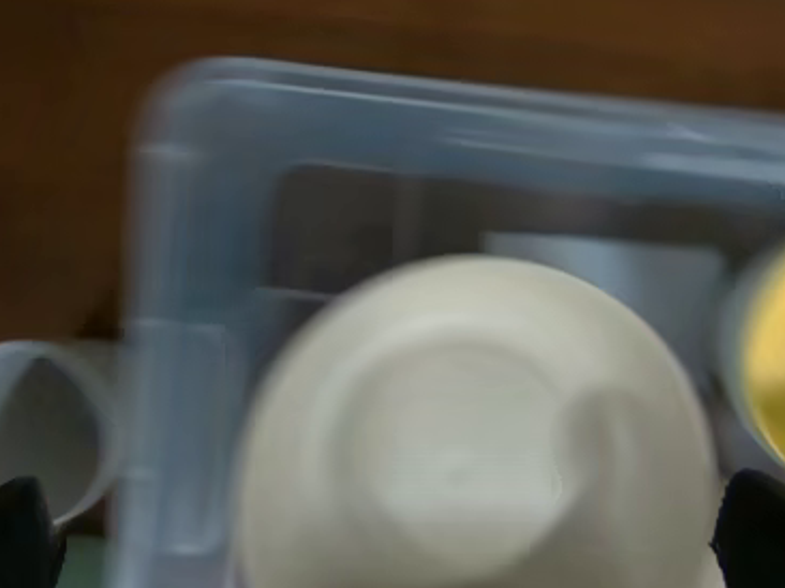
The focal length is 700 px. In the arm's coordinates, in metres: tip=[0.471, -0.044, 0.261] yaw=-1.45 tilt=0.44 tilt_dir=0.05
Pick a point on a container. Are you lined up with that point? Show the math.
Container: pixel (322, 174)
Spot straight below the gripper: (376, 333)
Offset right in the picture ≈ -0.028 m
Offset up in the picture ≈ 0.077 m
Picture right, in the arm's axes = (cos(yaw), sin(yaw)) = (cos(-1.45), sin(-1.45)) = (0.121, -0.993)
Picture up, in the arm's axes = (-sin(yaw), cos(yaw)) = (0.993, 0.121)
Move = offset right × picture right + offset up × picture up = -0.028 × (0.121, -0.993) + 0.077 × (0.993, 0.121) = (0.073, 0.037) m
Target = tip + move = (0.471, -0.044) + (0.073, 0.037) = (0.544, -0.007) m
Distance to move = √(0.073² + 0.037²) = 0.082 m
Lined up (within 0.02 m)? 0.082 ≥ 0.02, so no
